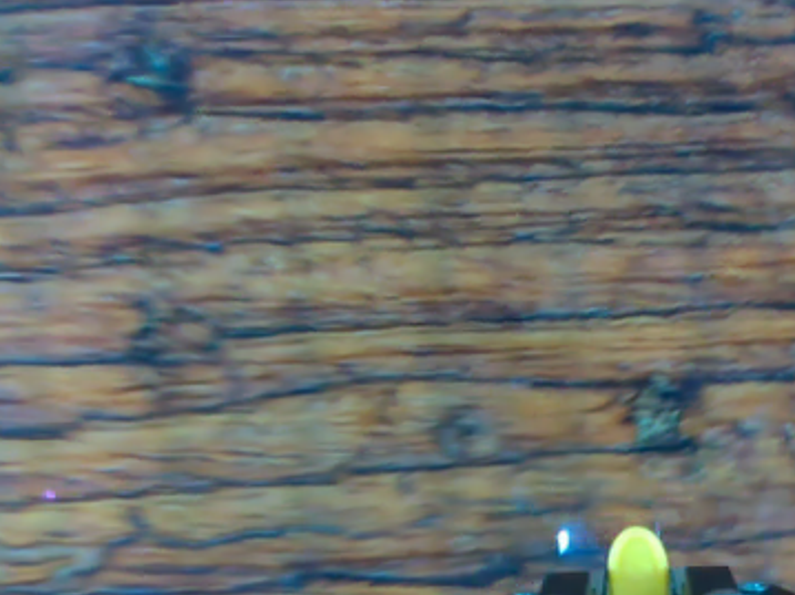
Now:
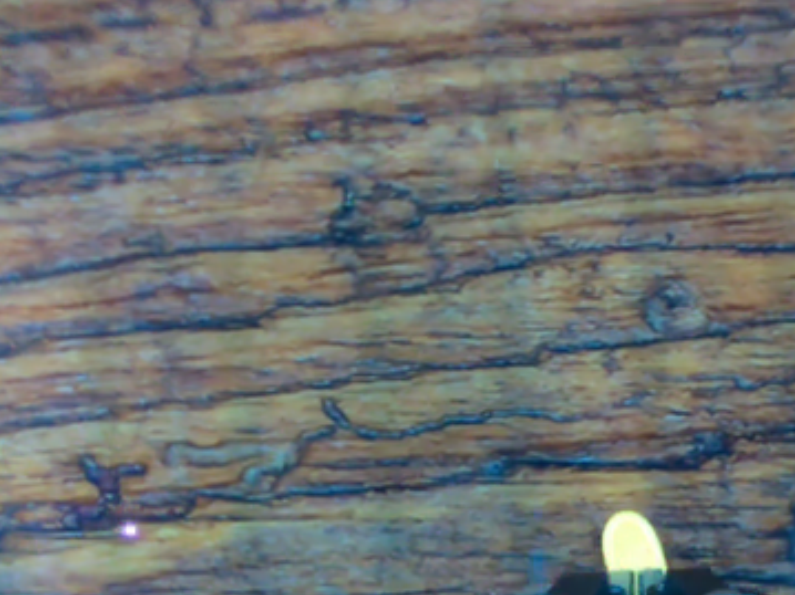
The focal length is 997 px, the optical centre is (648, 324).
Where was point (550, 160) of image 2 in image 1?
[346, 291]
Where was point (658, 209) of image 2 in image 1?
[452, 342]
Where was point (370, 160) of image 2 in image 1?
[170, 284]
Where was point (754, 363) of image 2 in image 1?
[543, 490]
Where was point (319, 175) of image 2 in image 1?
[120, 297]
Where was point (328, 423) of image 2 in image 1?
[132, 530]
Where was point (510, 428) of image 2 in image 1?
[306, 542]
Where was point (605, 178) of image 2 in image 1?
[400, 310]
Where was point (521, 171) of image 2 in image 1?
[317, 301]
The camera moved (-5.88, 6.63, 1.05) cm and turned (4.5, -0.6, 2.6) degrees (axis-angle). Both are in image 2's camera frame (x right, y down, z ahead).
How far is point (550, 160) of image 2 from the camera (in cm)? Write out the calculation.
Match in image 1: (346, 291)
Lens distortion: small
With the camera's turn undone = (346, 291) rotated by (-4.5, 0.6, -2.6) degrees = (358, 383)
Parallax in y = 383 - 160 = 223 px
Pixels from centre = 383 - 324 = 59 px
Depth = (focal length × move down - pixels from centre × move ahead) / parallax = (997 × 6.63 - 59 × 1.05) / 223 = (6610.11 - 61.95) / 223 = 6548.16 / 223 = 29.4 cm
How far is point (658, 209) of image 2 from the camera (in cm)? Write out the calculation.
Match in image 1: (452, 342)
Lens distortion: small
With the camera's turn undone = (452, 342) rotated by (-4.5, 0.6, -2.6) degrees = (465, 429)
Parallax in y = 429 - 209 = 220 px
Pixels from centre = 429 - 324 = 105 px
Depth = (focal length × move down - pixels from centre × move ahead) / parallax = (997 × 6.63 - 105 × 1.05) / 220 = (6610.11 - 110.25) / 220 = 6499.86 / 220 = 29.5 cm
